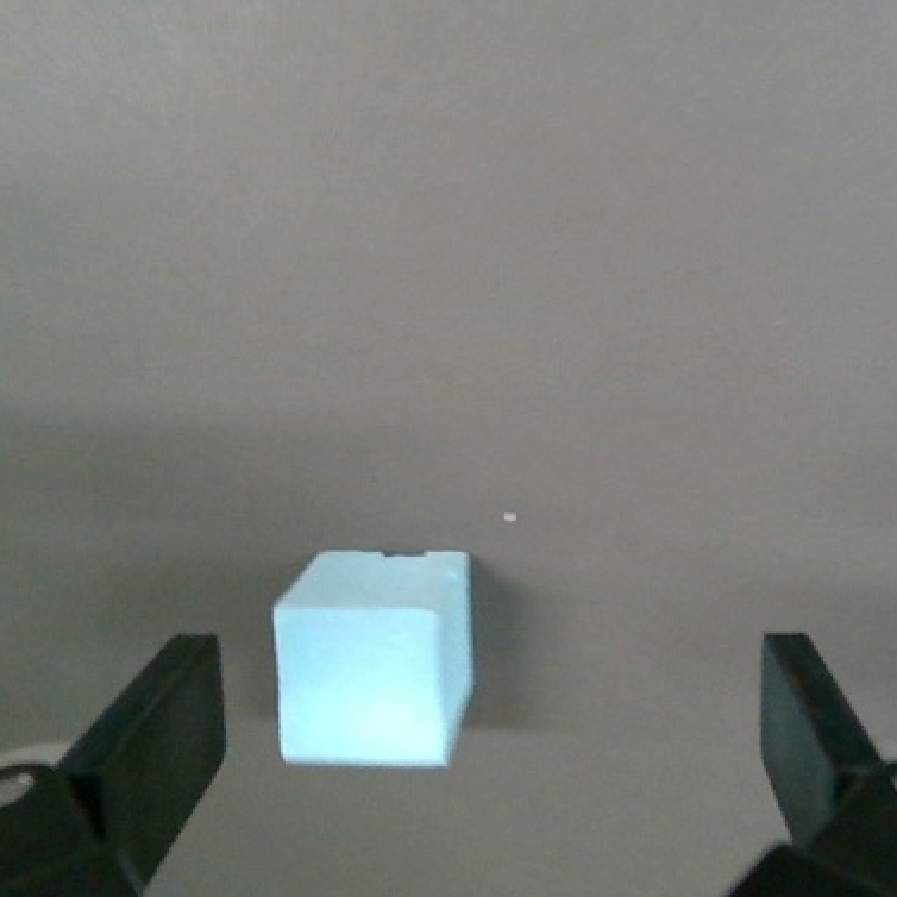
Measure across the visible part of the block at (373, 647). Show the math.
Physical size ~ 7.8 cm
Edge pixels: (373, 553), (373, 764)
Size in pixels = 764 - 553 = 211 px
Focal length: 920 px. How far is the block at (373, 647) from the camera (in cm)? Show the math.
Distance = focal length * physical size / size in pixels = 920 * 7.8 / 211 = 34.0 cm
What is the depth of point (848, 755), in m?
0.114
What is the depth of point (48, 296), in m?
0.373
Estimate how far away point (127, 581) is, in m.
0.390
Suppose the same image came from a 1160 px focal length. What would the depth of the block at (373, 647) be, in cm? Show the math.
Distance = focal length * physical size / size in pixels = 1160 * 7.8 / 211 = 42.9 cm
